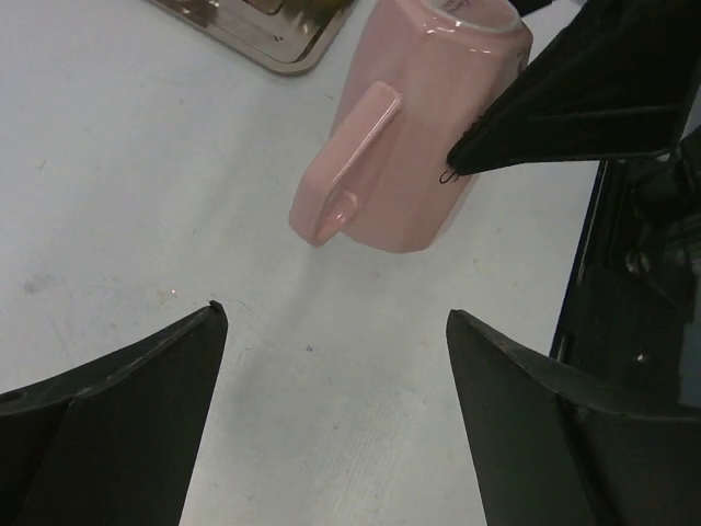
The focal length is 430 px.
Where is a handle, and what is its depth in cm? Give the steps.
Location: (326, 199)
Endpoints: (304, 239), (391, 88)
Size in pixels = √((391 − 304)² + (239 − 88)²) = 174 px
True size ≈ 7.2 cm
Depth = focal length × true size ÷ size in pixels = 430 × 7.2 ÷ 174 = 17.8 cm
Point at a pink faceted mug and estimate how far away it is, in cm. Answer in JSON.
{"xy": [434, 60], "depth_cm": 16.0}
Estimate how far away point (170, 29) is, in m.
0.41
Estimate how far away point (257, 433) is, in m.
0.34
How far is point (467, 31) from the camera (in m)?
0.15
